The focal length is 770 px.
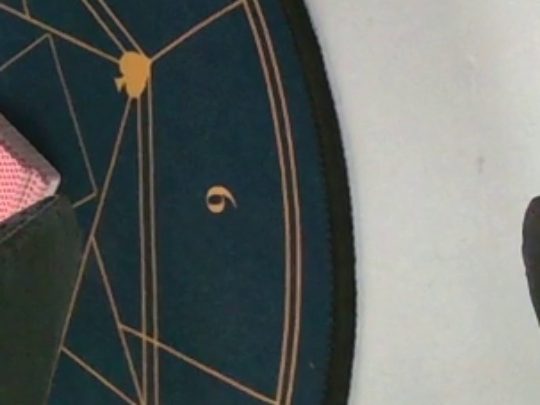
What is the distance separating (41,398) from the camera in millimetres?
136

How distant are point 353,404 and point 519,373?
69 millimetres

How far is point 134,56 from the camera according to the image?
359 mm

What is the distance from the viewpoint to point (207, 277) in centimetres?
34.3

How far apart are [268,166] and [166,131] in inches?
2.29

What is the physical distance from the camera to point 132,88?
0.361 metres

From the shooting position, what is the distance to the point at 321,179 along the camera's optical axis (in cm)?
30.6

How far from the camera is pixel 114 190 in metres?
0.372

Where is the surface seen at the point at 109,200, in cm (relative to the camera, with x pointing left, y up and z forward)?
(7.7, 0.2, 37.4)

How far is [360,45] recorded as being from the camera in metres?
0.298

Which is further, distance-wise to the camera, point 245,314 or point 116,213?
point 116,213

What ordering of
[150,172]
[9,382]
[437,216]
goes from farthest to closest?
1. [150,172]
2. [437,216]
3. [9,382]

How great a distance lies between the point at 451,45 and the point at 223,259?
13.4cm

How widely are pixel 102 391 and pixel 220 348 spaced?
0.259 feet

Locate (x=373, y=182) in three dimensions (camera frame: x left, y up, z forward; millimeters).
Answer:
(-41, 8, 299)

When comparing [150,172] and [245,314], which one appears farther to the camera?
[150,172]

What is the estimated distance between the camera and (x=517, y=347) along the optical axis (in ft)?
0.897

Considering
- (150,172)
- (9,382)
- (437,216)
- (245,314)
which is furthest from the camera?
(150,172)

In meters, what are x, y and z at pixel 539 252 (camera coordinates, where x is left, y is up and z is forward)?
(-0.049, -0.009, 0.138)

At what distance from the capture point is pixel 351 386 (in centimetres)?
31.3

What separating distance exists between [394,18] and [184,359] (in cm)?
17.7

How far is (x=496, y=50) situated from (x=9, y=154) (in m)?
0.244

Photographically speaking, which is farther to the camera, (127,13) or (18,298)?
(127,13)
